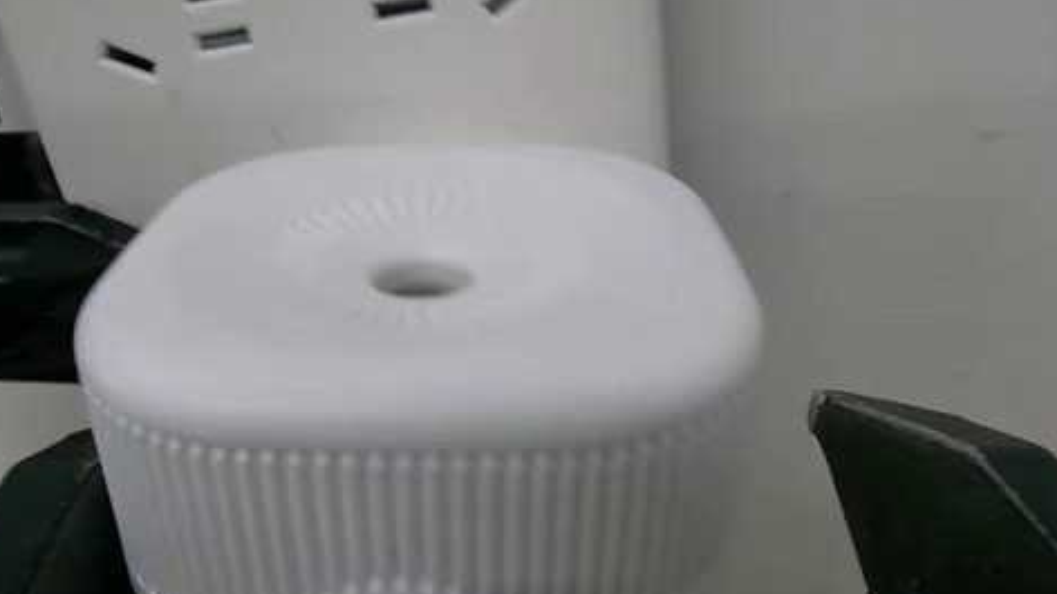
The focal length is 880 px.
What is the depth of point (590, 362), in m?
0.063
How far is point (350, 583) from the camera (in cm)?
6.2
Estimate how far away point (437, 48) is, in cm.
10.6
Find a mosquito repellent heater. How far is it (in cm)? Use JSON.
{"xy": [422, 409], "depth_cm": 6.0}
